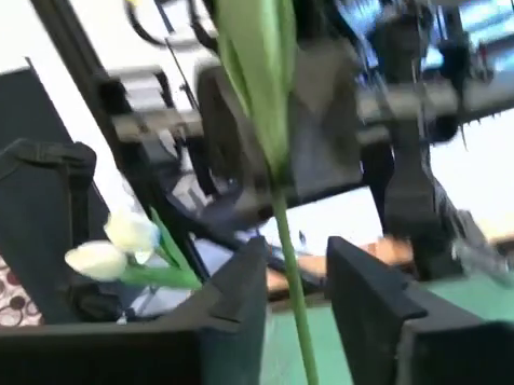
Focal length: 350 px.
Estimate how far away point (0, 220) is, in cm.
193.5
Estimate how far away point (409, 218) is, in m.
0.463
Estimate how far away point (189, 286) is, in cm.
37.3
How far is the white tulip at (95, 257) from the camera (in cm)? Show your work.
True span ≈ 4.3 cm
Edges: (76, 248), (122, 271)
Span in the image = √((122 - 76)² + (271 - 248)²) = 51 px
Depth = focal length × true span / span in the image = 350 × 4.3 / 51 = 29.5 cm
